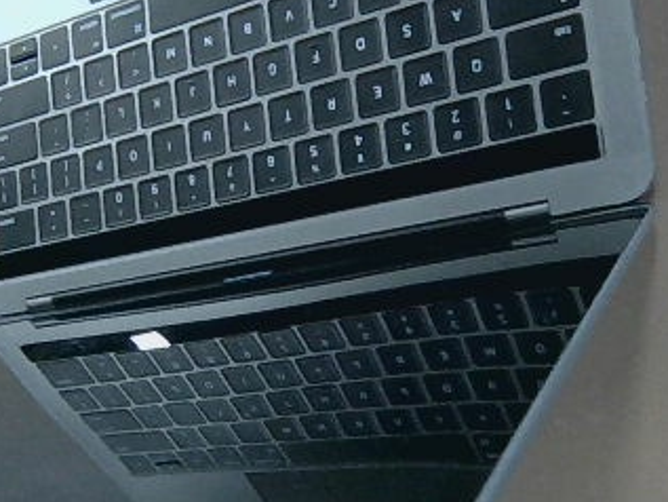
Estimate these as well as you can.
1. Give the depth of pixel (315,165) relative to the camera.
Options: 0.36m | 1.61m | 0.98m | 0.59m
0.36m
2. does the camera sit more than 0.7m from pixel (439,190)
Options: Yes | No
No
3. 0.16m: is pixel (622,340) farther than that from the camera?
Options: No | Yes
Yes
